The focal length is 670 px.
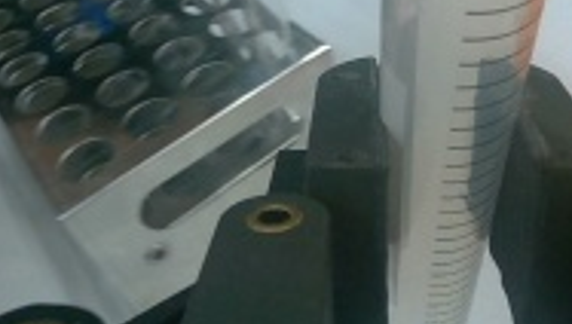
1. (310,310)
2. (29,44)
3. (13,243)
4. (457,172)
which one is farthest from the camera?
(13,243)

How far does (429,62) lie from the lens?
0.233ft

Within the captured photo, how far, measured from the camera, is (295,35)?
0.780ft

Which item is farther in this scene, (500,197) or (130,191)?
(130,191)

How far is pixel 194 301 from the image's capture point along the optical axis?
63 mm

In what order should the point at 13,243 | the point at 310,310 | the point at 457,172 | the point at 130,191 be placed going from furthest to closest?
the point at 13,243 > the point at 130,191 > the point at 457,172 > the point at 310,310

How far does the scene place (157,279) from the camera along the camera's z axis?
0.794 ft

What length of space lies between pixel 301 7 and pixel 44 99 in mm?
173

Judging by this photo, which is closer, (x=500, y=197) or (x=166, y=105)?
(x=500, y=197)

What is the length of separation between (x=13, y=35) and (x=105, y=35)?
4.5 centimetres

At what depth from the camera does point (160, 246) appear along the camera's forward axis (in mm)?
234

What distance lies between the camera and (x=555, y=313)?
0.265 ft

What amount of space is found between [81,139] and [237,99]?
0.053 meters

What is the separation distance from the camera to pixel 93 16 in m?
0.280

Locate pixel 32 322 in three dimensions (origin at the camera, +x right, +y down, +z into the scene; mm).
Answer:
(-23, 15, 66)

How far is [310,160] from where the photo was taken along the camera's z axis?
3.13 inches

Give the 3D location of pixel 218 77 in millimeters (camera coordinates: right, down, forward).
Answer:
(-22, -29, 232)

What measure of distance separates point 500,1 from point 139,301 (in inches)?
7.95

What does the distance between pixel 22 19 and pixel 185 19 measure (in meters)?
0.078

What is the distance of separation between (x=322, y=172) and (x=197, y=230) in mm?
167

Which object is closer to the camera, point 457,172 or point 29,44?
point 457,172

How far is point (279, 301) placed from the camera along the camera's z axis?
62mm

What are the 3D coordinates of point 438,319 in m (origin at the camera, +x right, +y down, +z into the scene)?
(0.025, 0.025, 0.106)
